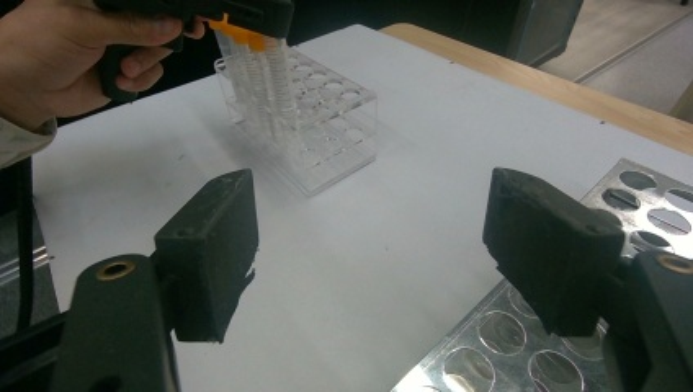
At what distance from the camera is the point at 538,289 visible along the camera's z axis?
0.267ft

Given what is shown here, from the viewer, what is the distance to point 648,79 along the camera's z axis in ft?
5.867

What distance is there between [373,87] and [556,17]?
5.282ft

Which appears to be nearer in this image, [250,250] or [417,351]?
[250,250]

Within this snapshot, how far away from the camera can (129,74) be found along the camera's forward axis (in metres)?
0.246

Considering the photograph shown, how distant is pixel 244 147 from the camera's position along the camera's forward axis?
370 millimetres

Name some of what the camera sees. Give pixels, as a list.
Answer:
- clear rack [327,123]

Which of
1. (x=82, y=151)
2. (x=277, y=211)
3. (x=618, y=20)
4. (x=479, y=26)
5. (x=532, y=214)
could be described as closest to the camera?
(x=532, y=214)

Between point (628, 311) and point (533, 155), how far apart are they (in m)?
0.309

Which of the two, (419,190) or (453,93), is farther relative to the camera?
(453,93)

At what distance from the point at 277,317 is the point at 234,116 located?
0.248 metres

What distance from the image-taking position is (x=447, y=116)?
1.293 feet

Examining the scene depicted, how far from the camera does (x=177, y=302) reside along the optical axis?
71 mm

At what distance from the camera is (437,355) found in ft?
0.480

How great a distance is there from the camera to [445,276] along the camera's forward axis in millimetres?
253

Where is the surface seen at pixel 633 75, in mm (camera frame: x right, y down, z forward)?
(1483, -619, 1821)

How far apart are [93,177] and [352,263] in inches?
10.85

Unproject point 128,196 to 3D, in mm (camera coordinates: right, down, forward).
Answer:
(-201, 1, 327)
